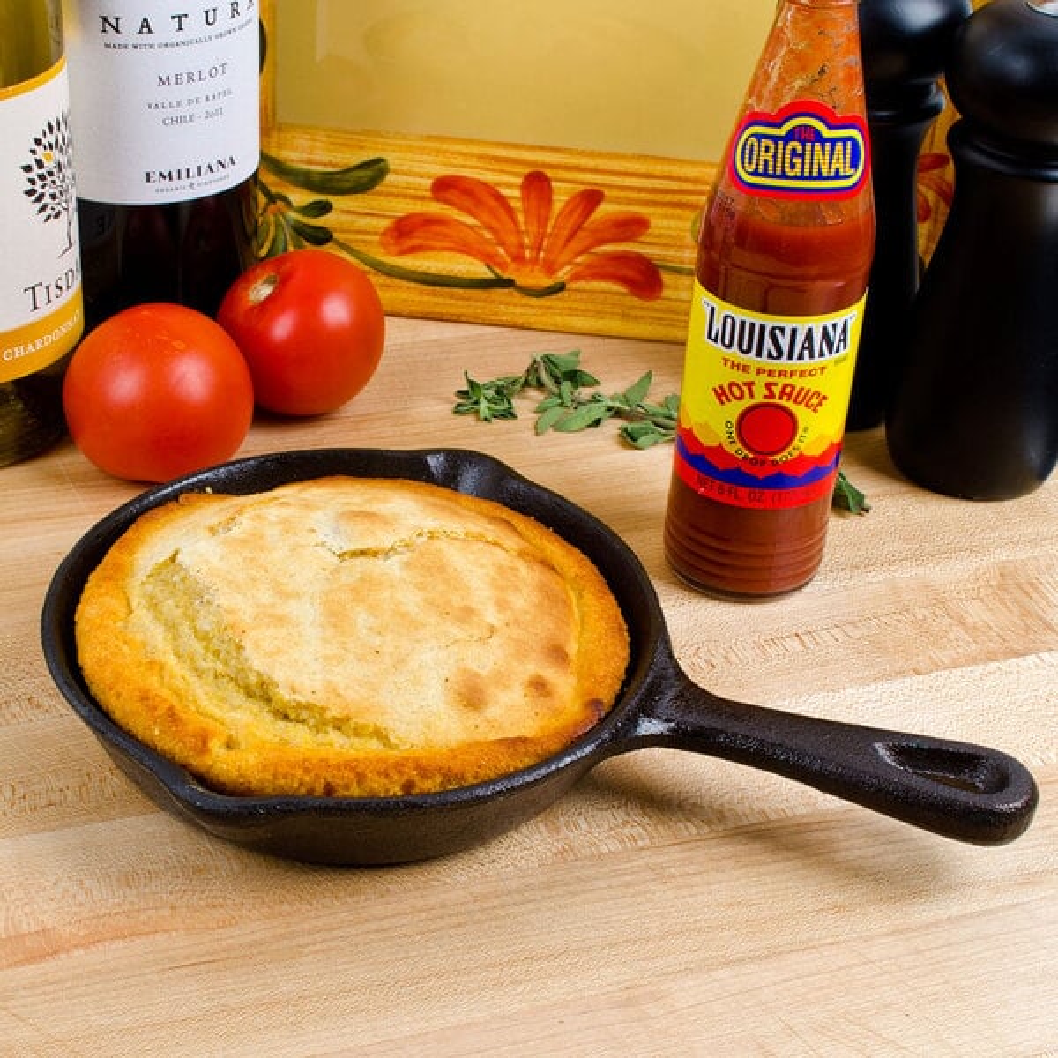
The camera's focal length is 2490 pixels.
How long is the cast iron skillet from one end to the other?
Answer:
27 cm
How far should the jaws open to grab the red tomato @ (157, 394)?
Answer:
6 cm
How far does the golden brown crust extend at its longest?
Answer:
15 cm
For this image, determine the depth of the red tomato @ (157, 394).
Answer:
79 cm
